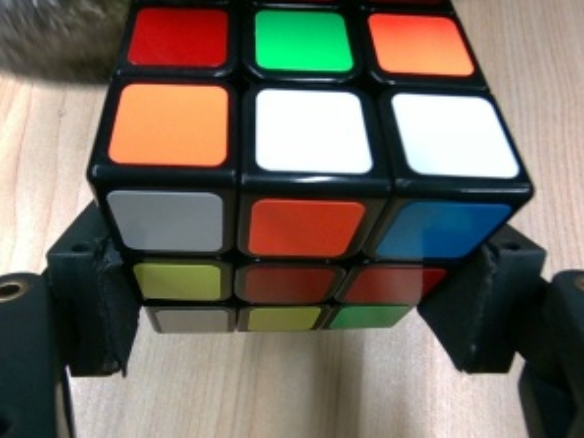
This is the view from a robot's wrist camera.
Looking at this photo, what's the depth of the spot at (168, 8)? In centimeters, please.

7.5

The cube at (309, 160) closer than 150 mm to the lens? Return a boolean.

true

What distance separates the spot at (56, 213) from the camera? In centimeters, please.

15.4

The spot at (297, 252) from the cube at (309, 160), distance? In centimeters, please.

1.9

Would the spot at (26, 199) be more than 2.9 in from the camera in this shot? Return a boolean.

true

